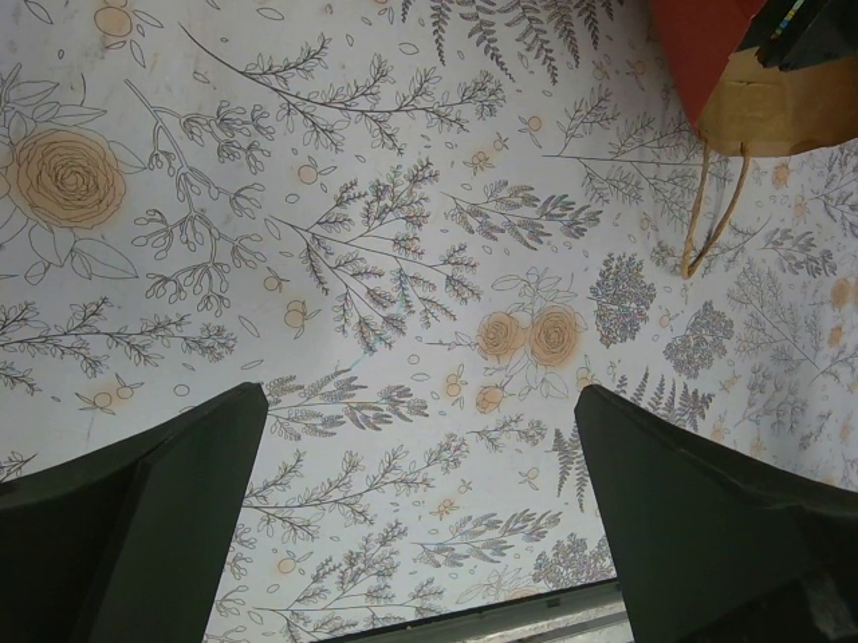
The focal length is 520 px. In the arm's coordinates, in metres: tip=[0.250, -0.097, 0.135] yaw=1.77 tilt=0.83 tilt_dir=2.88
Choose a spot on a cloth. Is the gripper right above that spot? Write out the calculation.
Cloth: at (404, 215)
Where the gripper would land: (312, 329)
Offset right in the picture: about 0.049 m
Offset up in the picture: about 0.057 m
Picture right, in the arm's axes = (cos(yaw), sin(yaw)) = (cos(1.77), sin(1.77)) = (-0.198, 0.980)
Picture up, in the arm's axes = (-sin(yaw), cos(yaw)) = (-0.980, -0.198)
Move = offset right * picture right + offset up * picture up = 0.049 * (-0.198, 0.980) + 0.057 * (-0.980, -0.198) = (-0.066, 0.037) m
New position = tip + move = (0.250, -0.097) + (-0.066, 0.037) = (0.184, -0.060) m
Length of the move = sqrt((-0.066)^2 + 0.037^2) = 0.076 m
Lined up (within 0.02 m)? 0.076 >= 0.02, so no
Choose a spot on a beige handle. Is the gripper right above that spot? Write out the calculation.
Beige handle: at (689, 267)
Where the gripper would land: (312, 329)
Offset right in the picture: about 0.270 m
Offset up in the picture: about 0.028 m
Picture right, in the arm's axes = (cos(yaw), sin(yaw)) = (cos(1.77), sin(1.77)) = (-0.198, 0.980)
Picture up, in the arm's axes = (-sin(yaw), cos(yaw)) = (-0.980, -0.198)
Move = offset right * picture right + offset up * picture up = 0.270 * (-0.198, 0.980) + 0.028 * (-0.980, -0.198) = (-0.081, 0.259) m
New position = tip + move = (0.250, -0.097) + (-0.081, 0.259) = (0.169, 0.162) m
Length of the move = sqrt((-0.081)^2 + 0.259^2) = 0.271 m
Lined up (within 0.02 m)? 0.271 >= 0.02, so no
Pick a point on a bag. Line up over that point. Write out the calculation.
Bag: at (748, 110)
Where the gripper would land: (312, 329)
Offset right in the picture: about 0.299 m
Offset up in the picture: about 0.136 m
Picture right, in the arm's axes = (cos(yaw), sin(yaw)) = (cos(1.77), sin(1.77)) = (-0.198, 0.980)
Picture up, in the arm's axes = (-sin(yaw), cos(yaw)) = (-0.980, -0.198)
Move = offset right * picture right + offset up * picture up = 0.299 * (-0.198, 0.980) + 0.136 * (-0.980, -0.198) = (-0.192, 0.266) m
New position = tip + move = (0.250, -0.097) + (-0.192, 0.266) = (0.058, 0.169) m
Length of the move = sqrt((-0.192)^2 + 0.266^2) = 0.328 m
Lined up already (within 0.02 m)? 0.328 >= 0.02, so no
